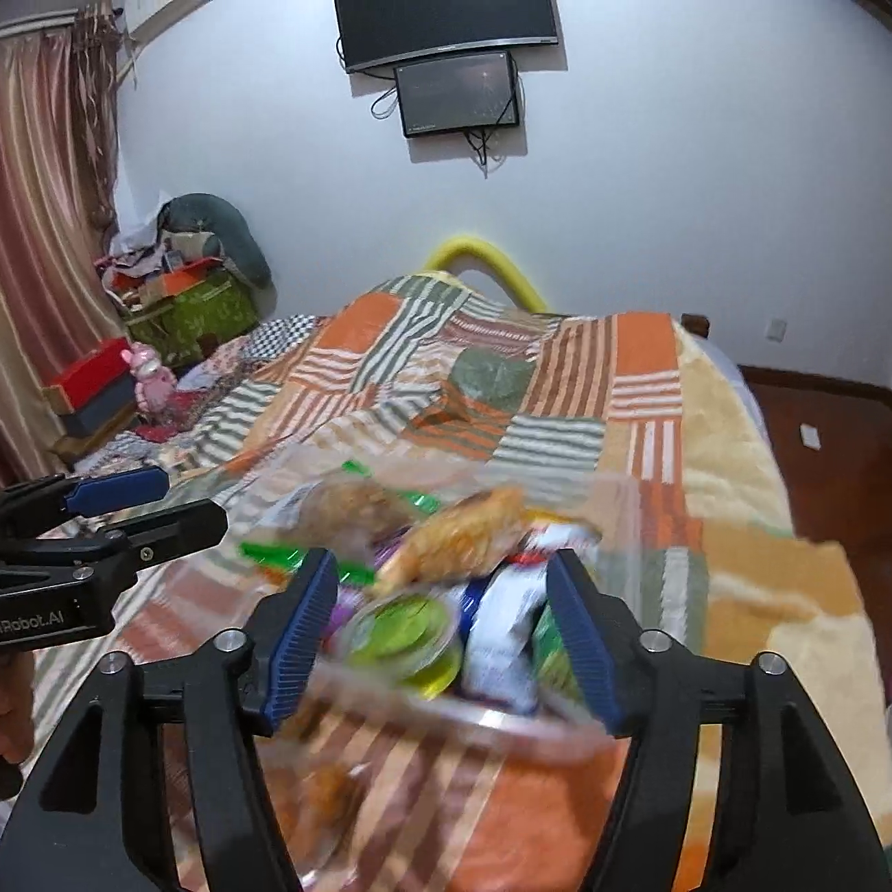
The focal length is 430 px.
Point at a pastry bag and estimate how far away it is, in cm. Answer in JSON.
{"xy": [466, 529], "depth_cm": 21.4}
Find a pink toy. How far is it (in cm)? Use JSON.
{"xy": [150, 378], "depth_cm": 95.3}
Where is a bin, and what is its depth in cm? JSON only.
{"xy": [624, 549], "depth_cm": 21.3}
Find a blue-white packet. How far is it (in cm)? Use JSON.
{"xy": [507, 618], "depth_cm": 19.5}
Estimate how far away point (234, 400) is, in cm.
66.7
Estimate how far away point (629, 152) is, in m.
1.053
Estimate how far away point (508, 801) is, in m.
0.158
